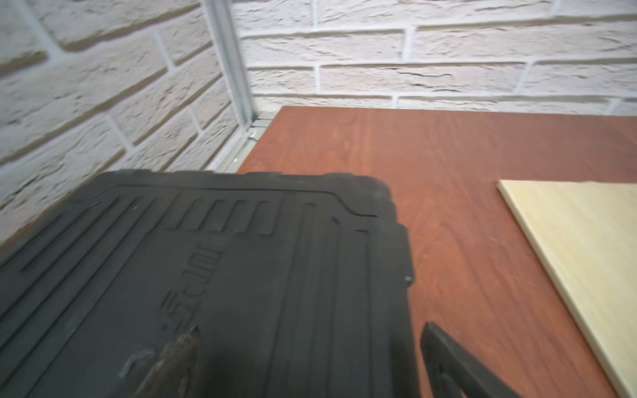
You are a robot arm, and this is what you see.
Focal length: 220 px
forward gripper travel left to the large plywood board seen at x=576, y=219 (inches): 5.0
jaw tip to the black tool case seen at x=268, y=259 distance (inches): 2.1
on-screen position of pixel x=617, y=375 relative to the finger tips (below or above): below
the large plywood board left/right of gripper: right
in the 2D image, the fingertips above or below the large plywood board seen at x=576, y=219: below
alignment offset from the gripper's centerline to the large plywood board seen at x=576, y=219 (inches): right: 10.1; down: 0.8
